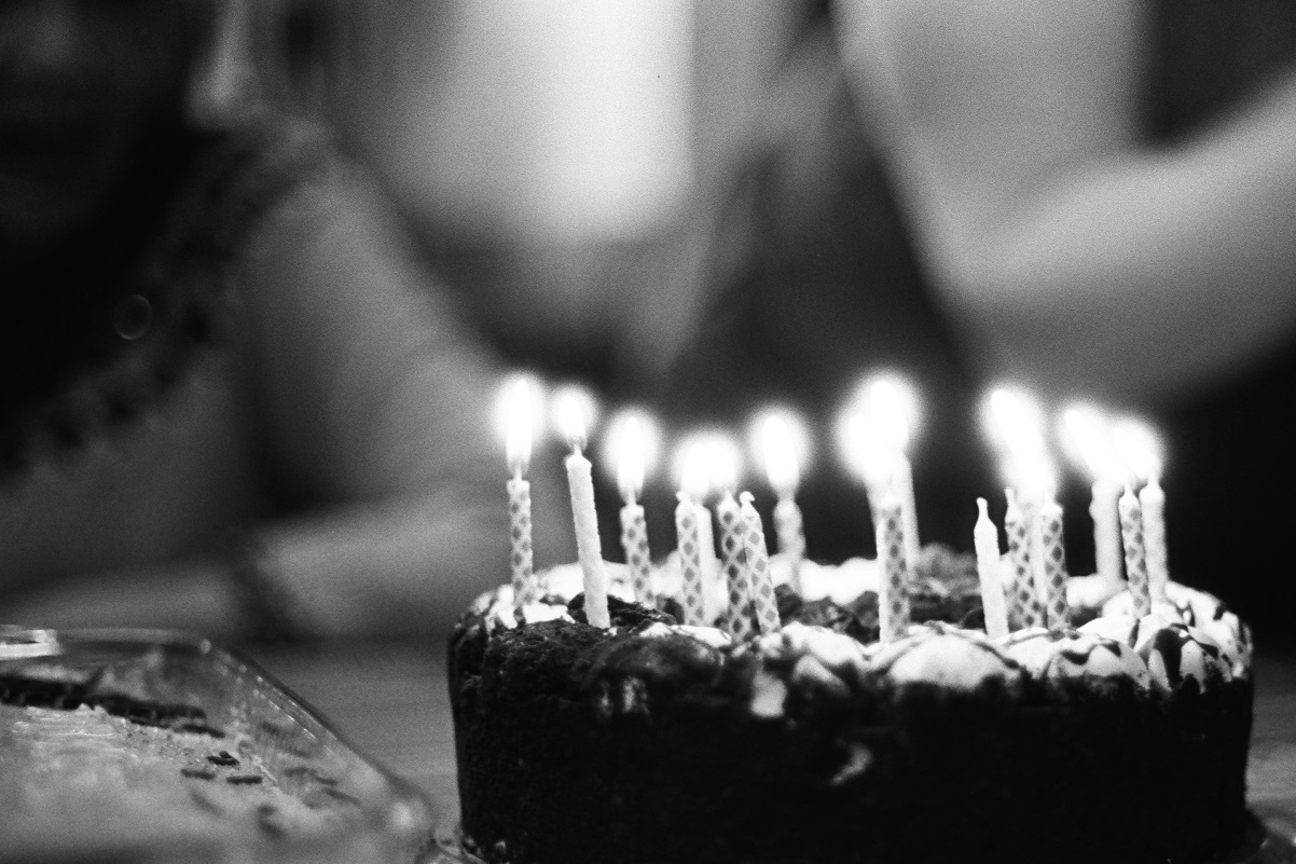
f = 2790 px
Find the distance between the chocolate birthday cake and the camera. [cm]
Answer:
74.0 centimetres.
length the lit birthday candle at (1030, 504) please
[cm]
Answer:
7.2 centimetres.
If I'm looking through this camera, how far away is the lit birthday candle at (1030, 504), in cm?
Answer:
81.7 centimetres.
